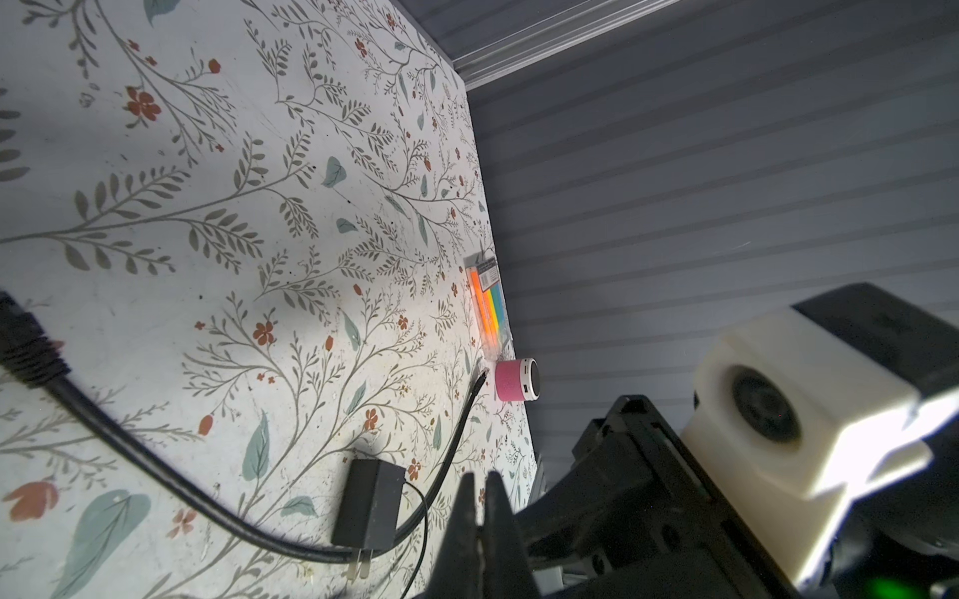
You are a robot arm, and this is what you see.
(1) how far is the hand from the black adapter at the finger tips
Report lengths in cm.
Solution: 16.3 centimetres
